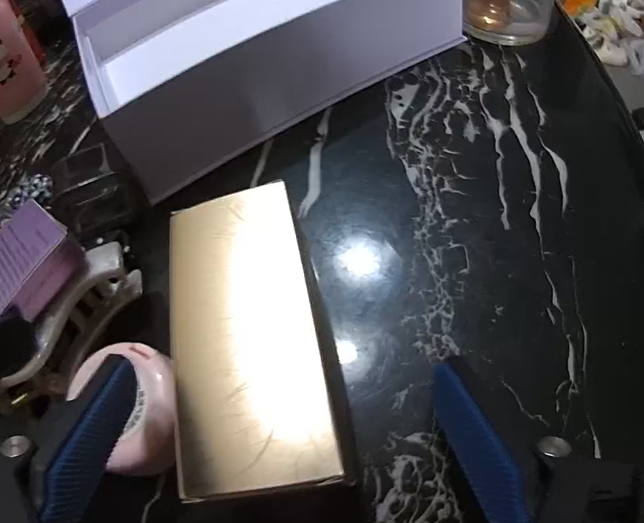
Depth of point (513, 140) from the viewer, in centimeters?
18.6 centimeters
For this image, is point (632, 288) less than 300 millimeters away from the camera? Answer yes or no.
yes
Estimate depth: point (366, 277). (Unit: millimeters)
161 millimeters
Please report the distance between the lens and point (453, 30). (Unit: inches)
8.8 inches
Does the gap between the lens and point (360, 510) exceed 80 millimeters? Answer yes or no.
yes
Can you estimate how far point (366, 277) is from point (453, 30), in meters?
0.177 meters
